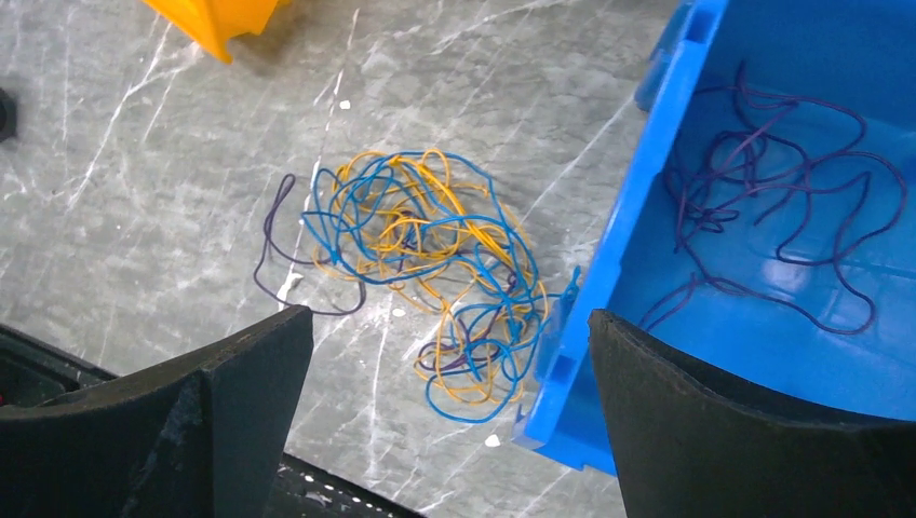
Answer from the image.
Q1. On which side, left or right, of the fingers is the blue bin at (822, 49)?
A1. right

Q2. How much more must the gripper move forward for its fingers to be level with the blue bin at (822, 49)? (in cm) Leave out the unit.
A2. 11.2

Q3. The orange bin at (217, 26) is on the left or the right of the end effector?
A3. left

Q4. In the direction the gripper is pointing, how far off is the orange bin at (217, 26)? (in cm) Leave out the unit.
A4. 19.6

